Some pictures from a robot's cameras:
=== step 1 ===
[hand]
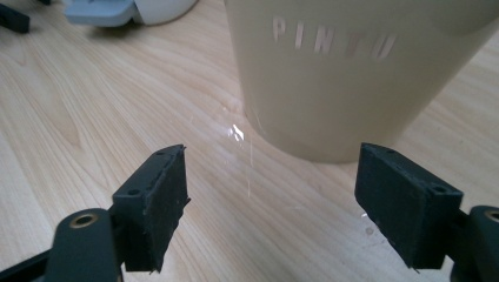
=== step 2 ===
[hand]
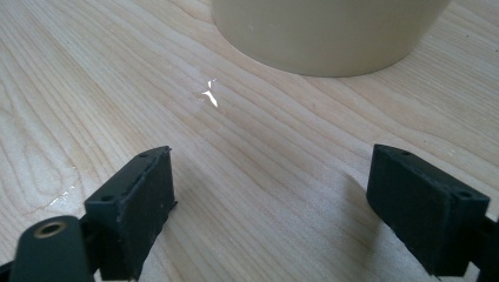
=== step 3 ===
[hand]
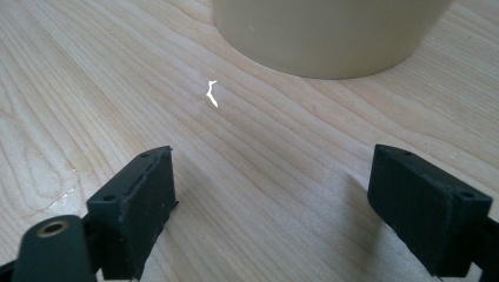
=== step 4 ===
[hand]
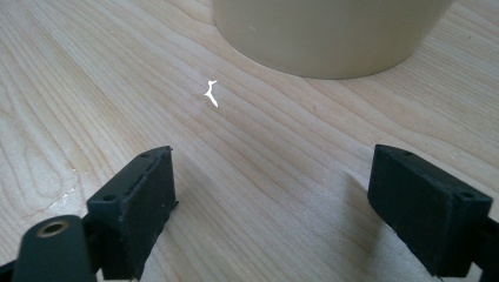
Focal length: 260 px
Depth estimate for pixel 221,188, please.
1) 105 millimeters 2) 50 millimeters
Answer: 1
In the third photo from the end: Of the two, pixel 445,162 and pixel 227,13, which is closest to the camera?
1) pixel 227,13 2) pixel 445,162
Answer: 2
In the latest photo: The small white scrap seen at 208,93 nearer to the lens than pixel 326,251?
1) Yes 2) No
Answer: 2
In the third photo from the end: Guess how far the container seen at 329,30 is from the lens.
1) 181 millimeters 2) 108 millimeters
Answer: 2
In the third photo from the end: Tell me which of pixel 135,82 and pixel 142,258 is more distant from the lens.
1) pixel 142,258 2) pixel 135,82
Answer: 2
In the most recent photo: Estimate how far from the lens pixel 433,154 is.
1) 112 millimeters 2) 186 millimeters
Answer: 1
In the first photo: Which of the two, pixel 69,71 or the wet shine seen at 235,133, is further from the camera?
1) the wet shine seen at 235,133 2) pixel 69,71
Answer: 2
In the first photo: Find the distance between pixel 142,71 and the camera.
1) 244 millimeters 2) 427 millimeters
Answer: 1
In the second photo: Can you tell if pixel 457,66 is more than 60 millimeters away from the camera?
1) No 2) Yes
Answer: 2
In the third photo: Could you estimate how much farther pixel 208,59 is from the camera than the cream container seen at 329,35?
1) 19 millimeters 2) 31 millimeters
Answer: 2
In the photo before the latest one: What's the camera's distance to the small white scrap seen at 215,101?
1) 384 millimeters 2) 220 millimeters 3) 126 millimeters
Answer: 3
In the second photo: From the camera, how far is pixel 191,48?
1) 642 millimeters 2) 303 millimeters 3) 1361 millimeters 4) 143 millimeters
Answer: 4
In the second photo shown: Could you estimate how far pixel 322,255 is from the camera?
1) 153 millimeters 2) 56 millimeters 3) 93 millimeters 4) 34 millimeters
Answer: 3
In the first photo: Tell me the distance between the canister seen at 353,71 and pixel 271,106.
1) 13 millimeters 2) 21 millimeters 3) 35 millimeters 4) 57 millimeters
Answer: 4
